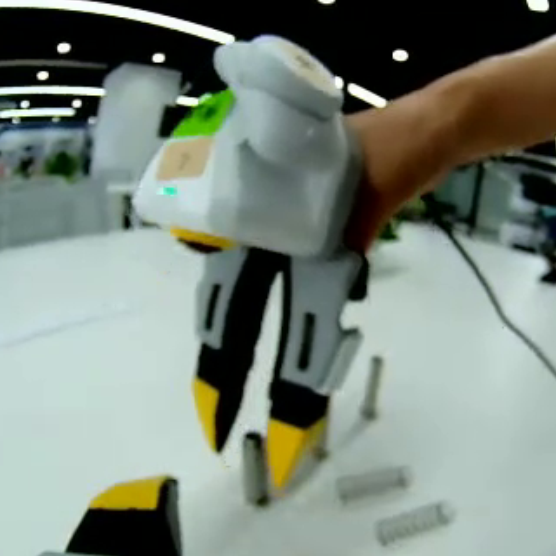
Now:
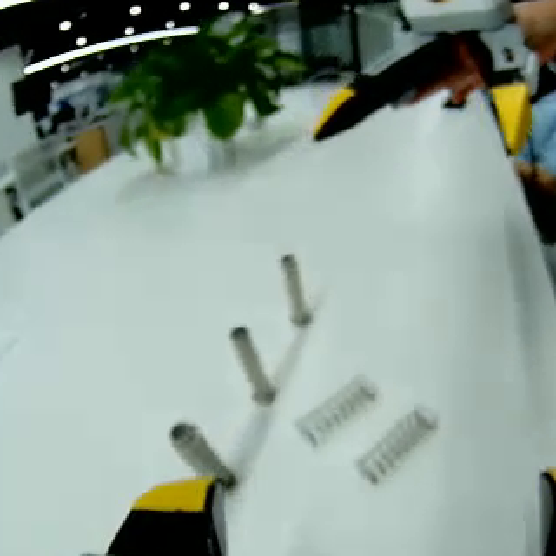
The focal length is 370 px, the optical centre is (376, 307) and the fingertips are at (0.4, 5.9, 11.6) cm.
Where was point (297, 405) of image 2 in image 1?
[343, 469]
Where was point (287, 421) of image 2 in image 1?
[330, 476]
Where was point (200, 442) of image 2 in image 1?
[263, 454]
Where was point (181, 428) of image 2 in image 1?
[254, 435]
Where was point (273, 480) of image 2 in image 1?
[302, 513]
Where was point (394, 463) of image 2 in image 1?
[405, 537]
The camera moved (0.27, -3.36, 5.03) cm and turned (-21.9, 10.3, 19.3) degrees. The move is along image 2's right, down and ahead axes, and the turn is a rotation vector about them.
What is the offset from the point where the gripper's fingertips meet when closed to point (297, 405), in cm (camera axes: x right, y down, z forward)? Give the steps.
In image 1: (343, 469)
Lens distortion: too large to triangulate
Estimated depth ≈ 22.5 cm
Right of the camera ≈ -4.9 cm
Down from the camera ≈ 6.2 cm
Offset = (right, down, depth) − fingertips = (-4.9, 6.2, 22.5) − (0.4, 5.9, 11.6) = (-5.3, 0.3, 10.9) cm
If I closed now, would that point be between the fingertips? no
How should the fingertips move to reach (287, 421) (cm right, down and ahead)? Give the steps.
In image 1: (330, 476)
Lens distortion: too large to triangulate
Estimated depth ≈ 21.6 cm
Right of the camera ≈ -5.5 cm
Down from the camera ≈ 7.0 cm
Offset = (right, down, depth) − fingertips = (-5.5, 7.0, 21.6) − (0.4, 5.9, 11.6) = (-5.9, 1.1, 10.0) cm
If I closed now, would that point be between the fingertips? no
